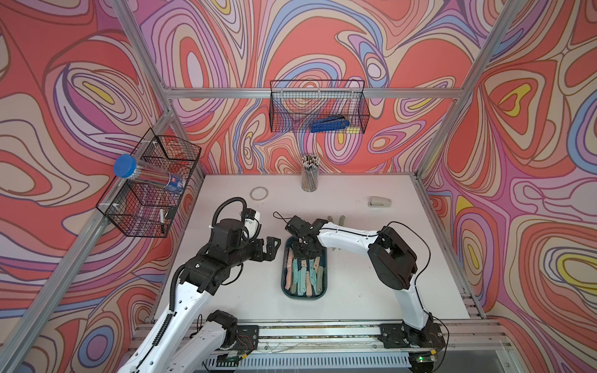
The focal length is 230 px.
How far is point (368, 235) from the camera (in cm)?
56.5
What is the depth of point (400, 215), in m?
1.066
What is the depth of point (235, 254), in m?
0.575
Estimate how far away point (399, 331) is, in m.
0.753
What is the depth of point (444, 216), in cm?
107.2
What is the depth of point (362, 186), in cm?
118.8
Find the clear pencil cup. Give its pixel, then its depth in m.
(310, 163), 1.023 m
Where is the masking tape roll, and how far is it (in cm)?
(267, 193), 114.7 cm
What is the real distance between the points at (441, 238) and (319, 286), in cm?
59.6
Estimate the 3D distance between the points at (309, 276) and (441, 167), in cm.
80.9
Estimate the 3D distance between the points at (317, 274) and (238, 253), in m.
0.395
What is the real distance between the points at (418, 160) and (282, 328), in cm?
103.3
